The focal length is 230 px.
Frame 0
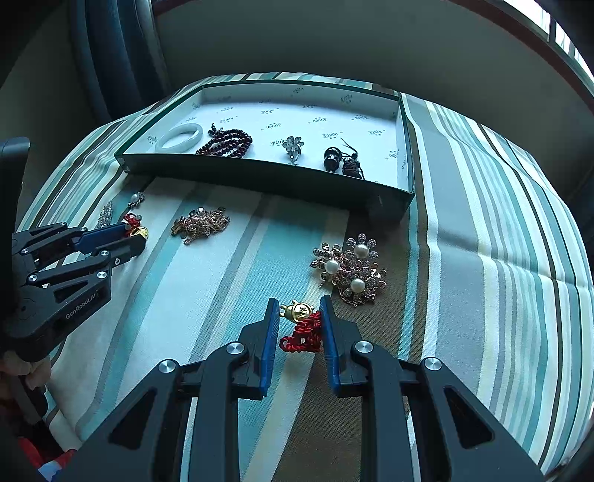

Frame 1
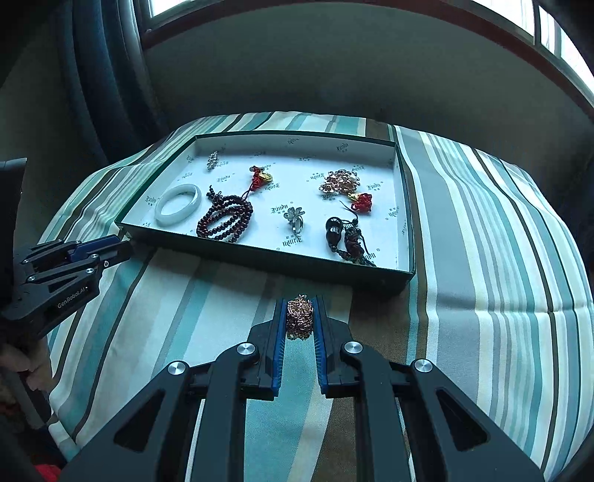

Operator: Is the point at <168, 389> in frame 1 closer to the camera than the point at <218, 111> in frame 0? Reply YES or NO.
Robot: YES
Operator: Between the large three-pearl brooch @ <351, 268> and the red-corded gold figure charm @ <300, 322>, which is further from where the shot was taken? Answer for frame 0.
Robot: The large three-pearl brooch
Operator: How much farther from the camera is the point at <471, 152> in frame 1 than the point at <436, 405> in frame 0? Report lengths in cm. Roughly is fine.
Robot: 32 cm
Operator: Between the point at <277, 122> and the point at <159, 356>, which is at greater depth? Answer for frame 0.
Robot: The point at <277, 122>
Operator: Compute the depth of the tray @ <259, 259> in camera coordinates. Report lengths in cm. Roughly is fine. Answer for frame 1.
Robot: 18 cm
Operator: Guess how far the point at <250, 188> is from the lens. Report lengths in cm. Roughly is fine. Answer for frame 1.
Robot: 26 cm
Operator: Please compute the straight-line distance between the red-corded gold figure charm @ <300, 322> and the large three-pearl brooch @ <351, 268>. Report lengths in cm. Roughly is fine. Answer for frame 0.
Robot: 5 cm
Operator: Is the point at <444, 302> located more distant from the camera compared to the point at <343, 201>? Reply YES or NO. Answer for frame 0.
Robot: NO
